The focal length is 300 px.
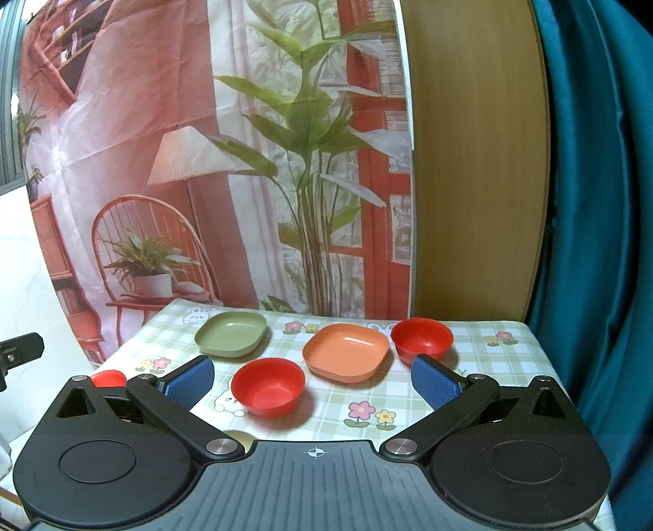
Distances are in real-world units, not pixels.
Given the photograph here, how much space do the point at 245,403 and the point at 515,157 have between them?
0.68 meters

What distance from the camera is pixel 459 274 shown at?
64.9cm

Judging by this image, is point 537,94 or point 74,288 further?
point 74,288

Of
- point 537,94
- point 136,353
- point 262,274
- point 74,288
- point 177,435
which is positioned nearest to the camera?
point 177,435

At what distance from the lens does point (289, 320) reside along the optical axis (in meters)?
0.71

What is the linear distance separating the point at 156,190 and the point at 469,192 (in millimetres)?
723

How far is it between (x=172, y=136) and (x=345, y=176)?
1.318 feet

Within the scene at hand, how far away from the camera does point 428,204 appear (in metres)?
0.60

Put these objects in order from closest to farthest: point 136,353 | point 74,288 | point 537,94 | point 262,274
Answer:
point 537,94 < point 136,353 < point 262,274 < point 74,288

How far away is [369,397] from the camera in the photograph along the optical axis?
1.562ft

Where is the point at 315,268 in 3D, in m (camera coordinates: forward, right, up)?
(0.715, 0.003, 0.045)

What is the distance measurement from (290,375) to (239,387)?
8.7cm

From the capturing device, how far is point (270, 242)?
2.313 ft

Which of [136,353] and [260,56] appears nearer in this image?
[260,56]

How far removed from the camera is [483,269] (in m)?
0.62

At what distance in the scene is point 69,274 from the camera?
0.82m

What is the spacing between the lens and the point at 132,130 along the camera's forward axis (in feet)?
1.92

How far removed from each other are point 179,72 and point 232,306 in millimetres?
629

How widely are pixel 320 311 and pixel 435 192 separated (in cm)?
39.8

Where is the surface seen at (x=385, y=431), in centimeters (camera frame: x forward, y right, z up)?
(41.0, 10.6, -21.1)

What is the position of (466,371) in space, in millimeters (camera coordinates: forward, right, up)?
(496, 277, -151)

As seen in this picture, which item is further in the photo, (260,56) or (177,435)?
(260,56)

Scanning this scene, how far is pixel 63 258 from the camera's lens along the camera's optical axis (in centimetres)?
79.6
